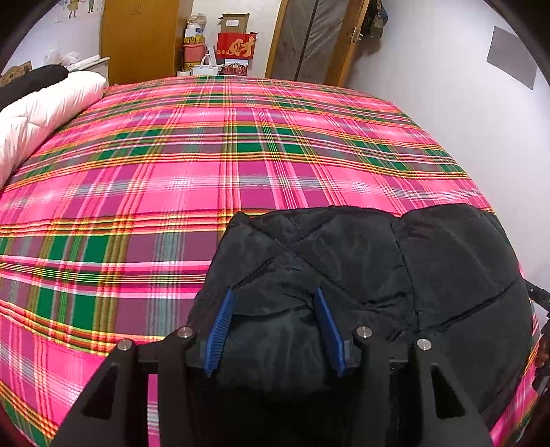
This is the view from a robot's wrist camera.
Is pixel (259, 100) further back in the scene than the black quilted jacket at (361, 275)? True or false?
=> true
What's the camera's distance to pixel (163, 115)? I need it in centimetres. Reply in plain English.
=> Around 39.6 cm.
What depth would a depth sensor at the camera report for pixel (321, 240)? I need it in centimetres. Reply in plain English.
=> Roughly 13.3 cm.
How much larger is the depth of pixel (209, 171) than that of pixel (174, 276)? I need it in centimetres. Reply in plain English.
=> Pixel (209, 171) is 10.0 cm farther back.
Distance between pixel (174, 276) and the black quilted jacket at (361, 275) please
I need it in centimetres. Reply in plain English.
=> My estimate is 15.9 cm.
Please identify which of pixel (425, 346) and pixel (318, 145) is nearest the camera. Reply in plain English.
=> Going with pixel (425, 346).
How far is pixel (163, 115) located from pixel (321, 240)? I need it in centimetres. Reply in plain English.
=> Around 48.7 cm, point to point.
